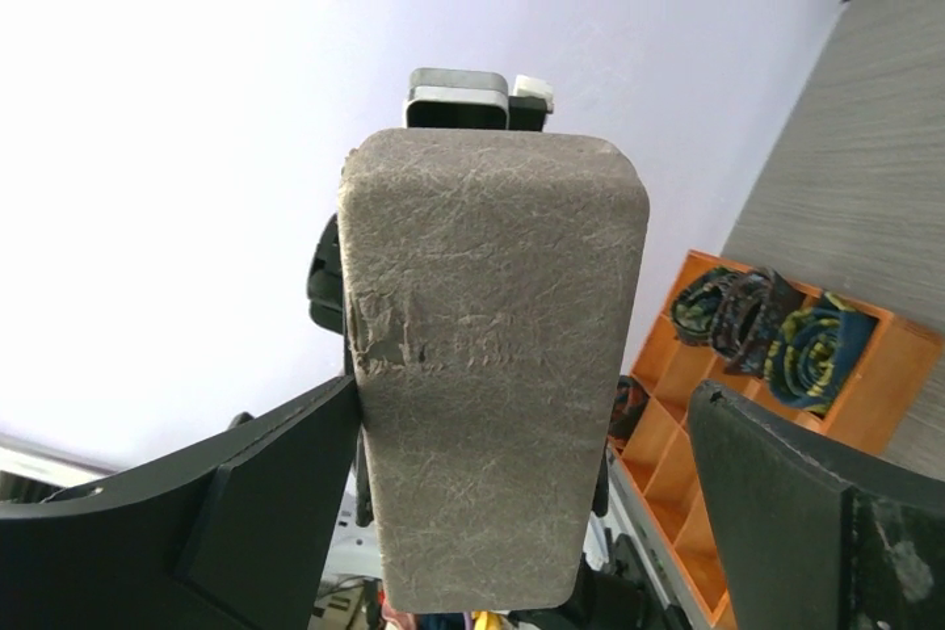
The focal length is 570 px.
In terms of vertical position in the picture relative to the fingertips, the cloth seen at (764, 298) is further up.
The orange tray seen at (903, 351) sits 34.2 cm from the gripper's fingertips.
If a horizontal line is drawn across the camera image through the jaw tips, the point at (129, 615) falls below it.
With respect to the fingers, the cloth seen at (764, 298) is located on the right.
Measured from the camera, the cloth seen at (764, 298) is 47.0 cm away.
